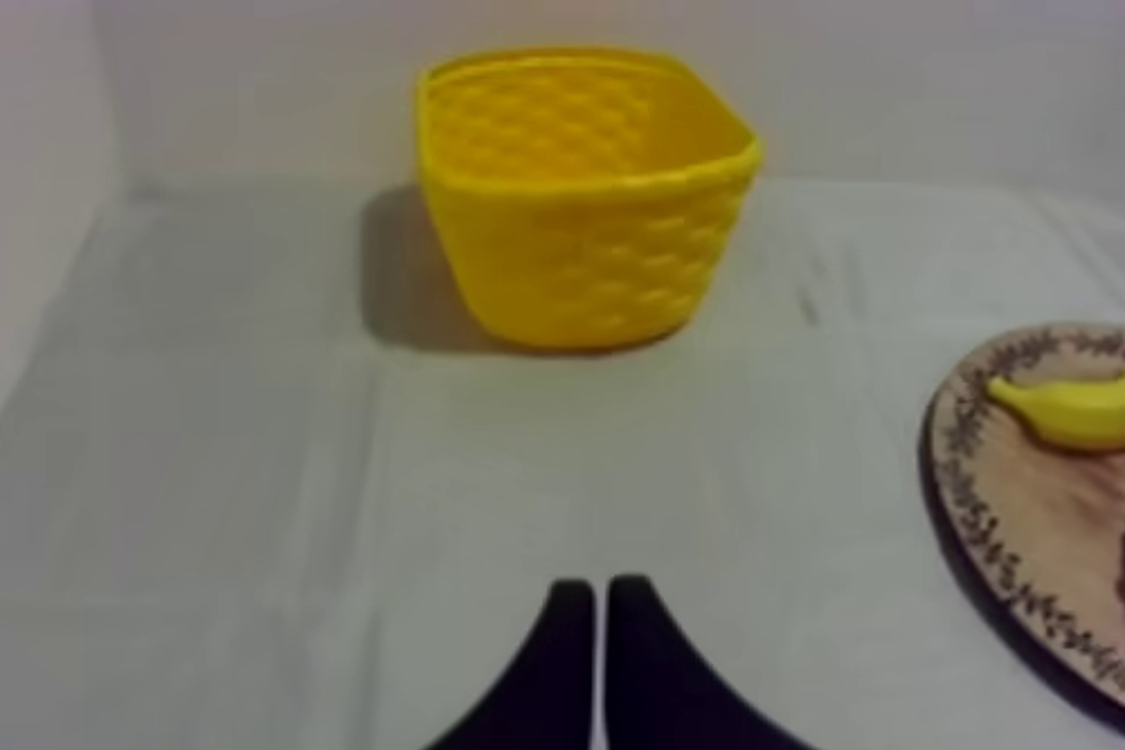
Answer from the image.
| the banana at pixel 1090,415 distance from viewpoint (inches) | 16.7 |
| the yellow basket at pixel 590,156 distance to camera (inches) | 25.0 |
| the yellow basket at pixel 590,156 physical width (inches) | 6.8 |
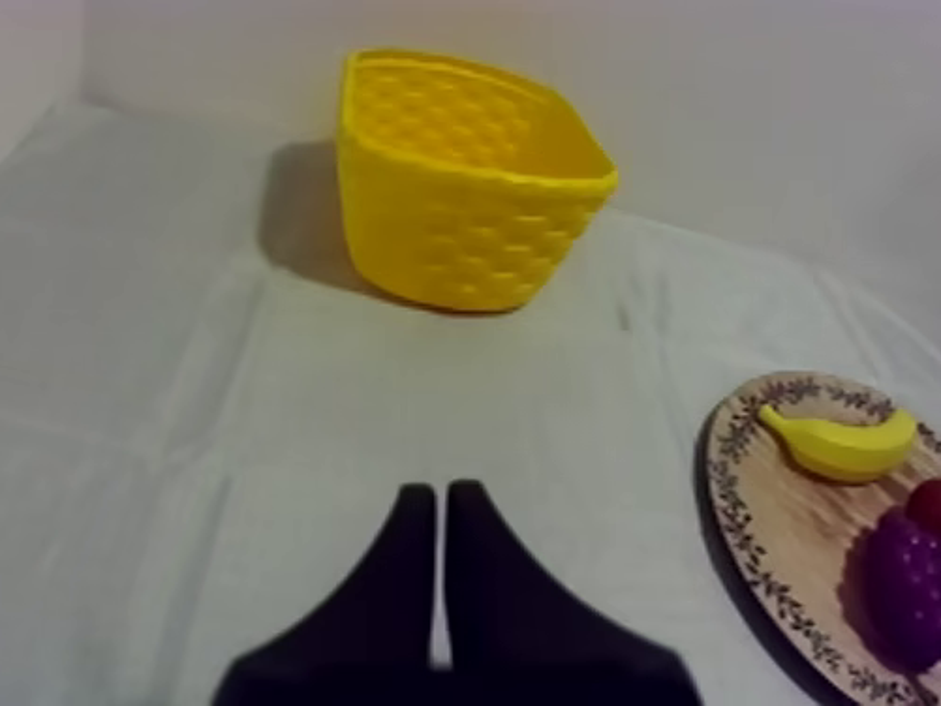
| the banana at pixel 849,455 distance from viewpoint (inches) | 16.8 |
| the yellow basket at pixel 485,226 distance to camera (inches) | 17.4 |
